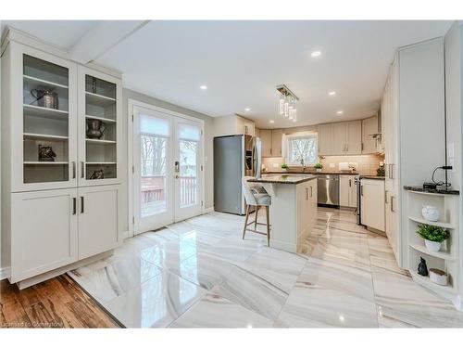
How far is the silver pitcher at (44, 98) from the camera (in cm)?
214.6
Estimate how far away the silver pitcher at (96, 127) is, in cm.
256.1
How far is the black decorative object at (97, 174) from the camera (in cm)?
258.9
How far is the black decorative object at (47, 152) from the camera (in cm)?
218.2
